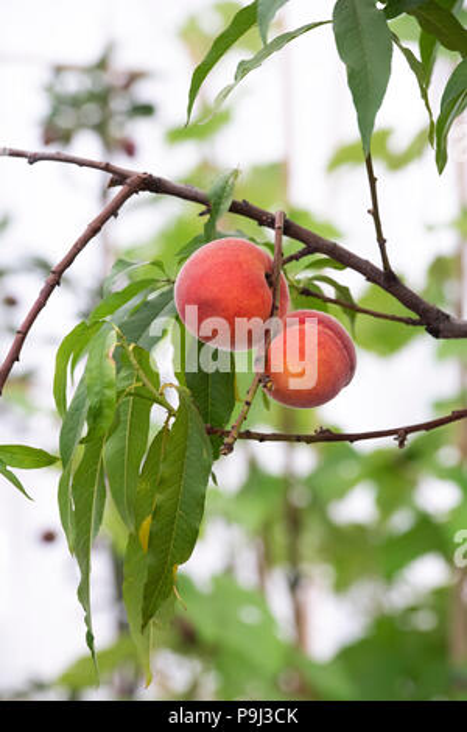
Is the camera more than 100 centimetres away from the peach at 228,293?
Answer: No.
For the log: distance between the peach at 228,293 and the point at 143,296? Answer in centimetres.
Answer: 11.1
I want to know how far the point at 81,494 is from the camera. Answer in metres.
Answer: 0.764
